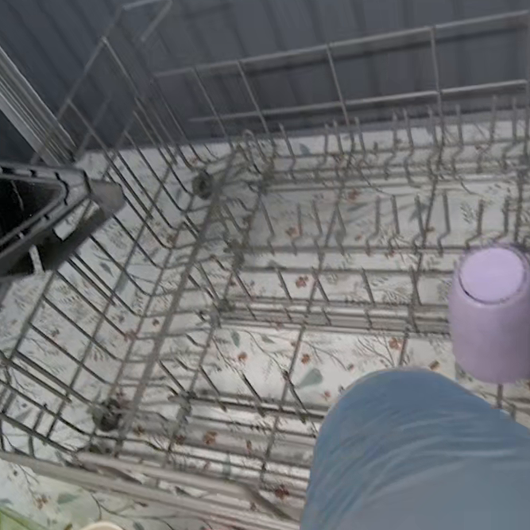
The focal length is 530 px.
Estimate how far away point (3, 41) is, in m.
0.838
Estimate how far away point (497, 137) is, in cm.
64.1
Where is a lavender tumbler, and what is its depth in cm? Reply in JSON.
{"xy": [495, 287], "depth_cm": 37.3}
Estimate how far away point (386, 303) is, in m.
0.576
